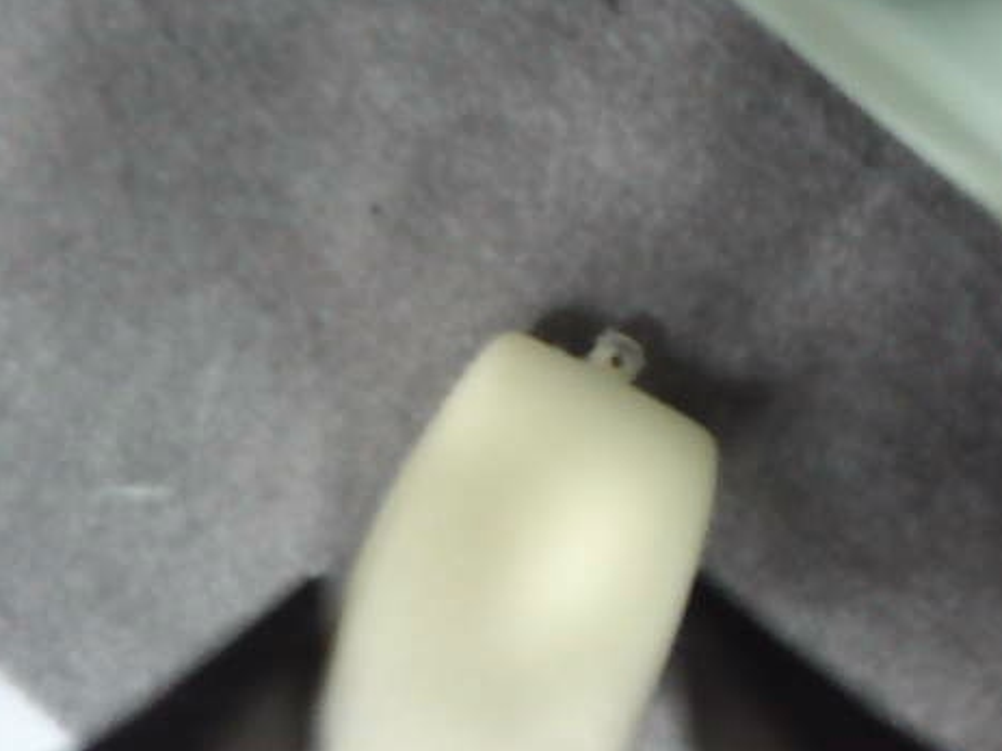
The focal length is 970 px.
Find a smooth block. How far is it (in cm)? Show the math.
Pixel: (526, 568)
Edge pixels: (370, 531), (662, 663)
Size in the image = √((662 - 370)² + (663 - 531)²) = 320 px
Actual size ≈ 3.4 cm
Depth = focal length · actual size / size in the image = 970 · 3.4 / 320 = 10.3 cm
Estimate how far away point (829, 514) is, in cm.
13.3
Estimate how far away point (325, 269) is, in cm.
14.0
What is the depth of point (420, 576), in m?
0.100
